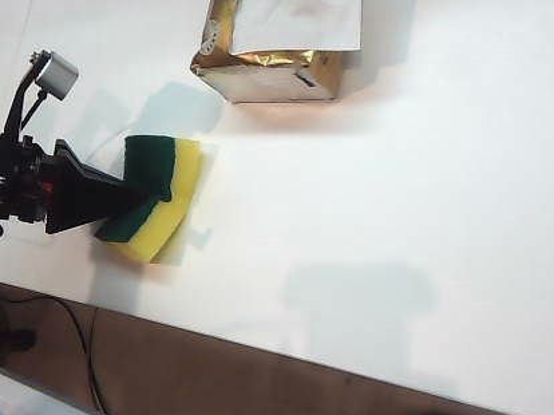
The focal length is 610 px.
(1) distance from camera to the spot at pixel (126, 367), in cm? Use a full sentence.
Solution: The spot at pixel (126, 367) has a depth from the camera of 159cm.
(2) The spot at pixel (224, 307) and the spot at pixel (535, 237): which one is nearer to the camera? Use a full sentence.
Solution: The nearer to the camera, of the spot at pixel (224, 307) and the spot at pixel (535, 237), is the spot at pixel (535, 237).
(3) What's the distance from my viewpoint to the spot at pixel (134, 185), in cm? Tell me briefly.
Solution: The spot at pixel (134, 185) sits 50cm from the camera.
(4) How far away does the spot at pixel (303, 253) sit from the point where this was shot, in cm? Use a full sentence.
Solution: Judging by eye, the spot at pixel (303, 253) is 41cm from the camera.
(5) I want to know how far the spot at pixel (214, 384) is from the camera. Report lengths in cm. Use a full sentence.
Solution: From the lens, the spot at pixel (214, 384) is about 141cm away.
